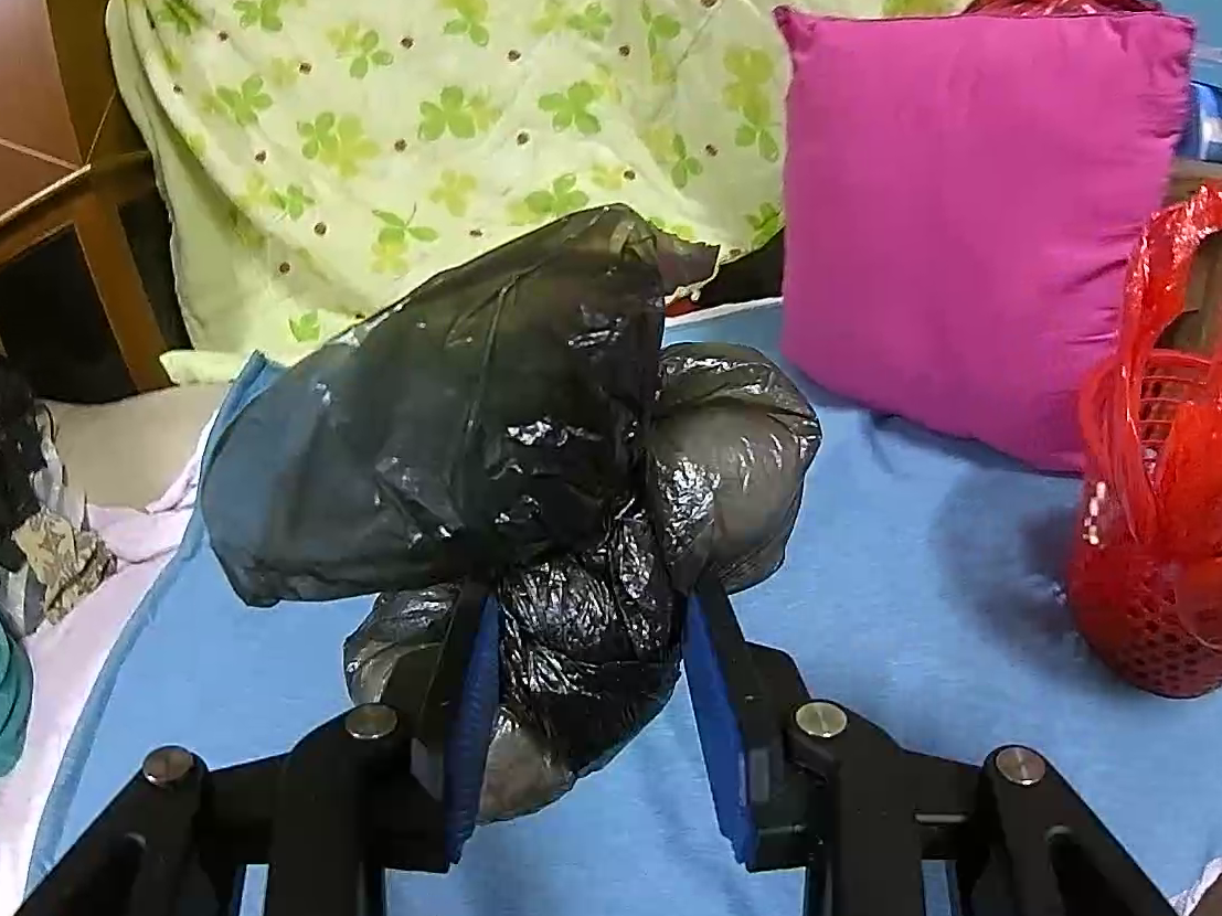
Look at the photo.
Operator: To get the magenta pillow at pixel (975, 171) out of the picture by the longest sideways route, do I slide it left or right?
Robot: left
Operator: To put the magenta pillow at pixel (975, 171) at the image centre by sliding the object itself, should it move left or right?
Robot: left
